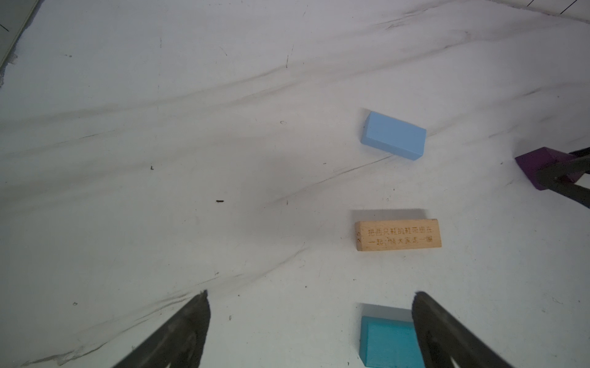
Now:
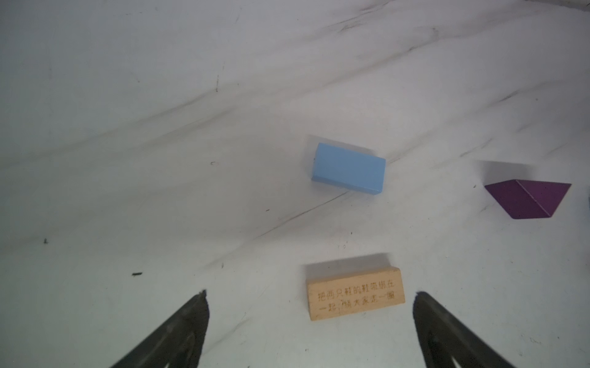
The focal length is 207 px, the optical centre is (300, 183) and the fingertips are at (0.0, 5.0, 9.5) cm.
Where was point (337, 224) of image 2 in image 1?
[382, 181]
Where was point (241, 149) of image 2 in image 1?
[304, 113]
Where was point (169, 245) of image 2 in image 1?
[245, 182]
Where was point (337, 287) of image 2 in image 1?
[384, 227]
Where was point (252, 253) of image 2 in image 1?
[311, 196]
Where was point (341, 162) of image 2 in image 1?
[389, 128]
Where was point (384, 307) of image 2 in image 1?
[423, 248]
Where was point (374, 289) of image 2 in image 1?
[415, 232]
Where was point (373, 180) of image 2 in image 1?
[416, 146]
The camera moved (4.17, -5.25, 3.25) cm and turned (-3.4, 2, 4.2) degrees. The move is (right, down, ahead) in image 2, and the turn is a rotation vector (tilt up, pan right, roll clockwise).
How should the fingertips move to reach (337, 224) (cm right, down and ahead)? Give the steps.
In image 1: (382, 181)
Lens distortion: small
Without the rotation = (382, 181) rotated by (3.4, -2, -4.2) degrees = (373, 163)
Disparity in y = 163 - 224 = -61 px
Pixels from centre = 163 - 183 = -20 px
Depth = (focal length · move down - pixels from centre · move ahead) / disparity = (207 · (-5.25) - (-20) · 3.25) / (-61) = (-1086.75 - (-65)) / (-61) = -1021.75 / (-61) = 16.8 cm
Right of the camera ≈ 2.9 cm
Down from the camera ≈ 3.1 cm
From the fingertips = (right, down, depth) - fingertips = (2.9, 3.1, 16.8) - (0.0, 5.0, 9.5) = (2.9, -1.9, 7.3) cm
Is that point where the fingertips would close? no
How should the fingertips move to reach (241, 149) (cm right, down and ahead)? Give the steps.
In image 1: (304, 113)
Lens distortion: small
Without the rotation = (304, 113) rotated by (3.4, -2, -4.2) degrees = (291, 99)
Disparity in x = 291 - 241 = 50 px
Pixels from centre = 291 - 300 = -9 px
Depth = (focal length · move right - pixels from centre · move ahead) / disparity = (207 · 4.17 - (-9) · 3.25) / 50 = (863.19 - (-29.25)) / 50 = 892.44 / 50 = 17.8 cm
Right of the camera = (x - centre x) · depth / focal length = (241 - 300) · 17.8 / 207 = -5.1 cm
Down from the camera = (y - centre y) · depth / focal length = (149 - 183) · 17.8 / 207 = -2.9 cm
From the fingertips = (right, down, depth) - fingertips = (-5.1, -2.9, 17.8) - (0.0, 5.0, 9.5) = (-5.1, -7.9, 8.3) cm
Is that point where the fingertips would close? no
